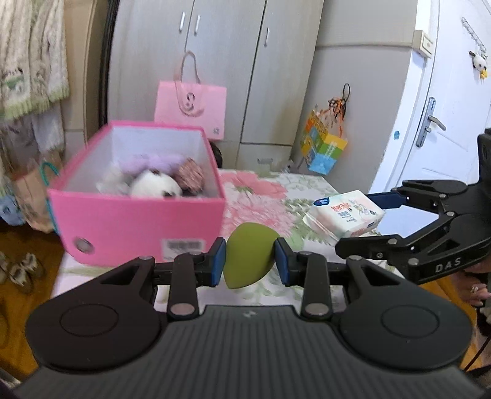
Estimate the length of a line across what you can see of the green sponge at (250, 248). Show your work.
Actual size: about 4.7 cm
Opposite edges: (242, 287), (256, 223)
Apparent size = sqrt((256 - 242)^2 + (287 - 223)^2) = 66 px
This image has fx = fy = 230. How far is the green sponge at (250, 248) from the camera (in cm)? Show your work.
Distance = focal length * actual size / apparent size = 230 * 4.7 / 66 = 16.4 cm
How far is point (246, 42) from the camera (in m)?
0.964
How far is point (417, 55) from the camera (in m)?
0.554
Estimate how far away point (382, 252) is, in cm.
14.8
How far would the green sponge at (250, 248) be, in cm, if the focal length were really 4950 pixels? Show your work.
Distance = focal length * actual size / apparent size = 4950 * 4.7 / 66 = 352.5 cm
